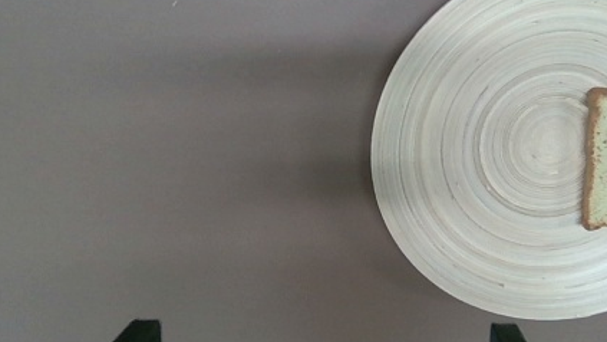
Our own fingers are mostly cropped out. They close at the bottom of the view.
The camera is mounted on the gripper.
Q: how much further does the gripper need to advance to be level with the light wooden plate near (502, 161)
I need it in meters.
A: 0.30
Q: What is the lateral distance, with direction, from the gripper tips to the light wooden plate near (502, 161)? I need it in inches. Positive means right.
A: +5
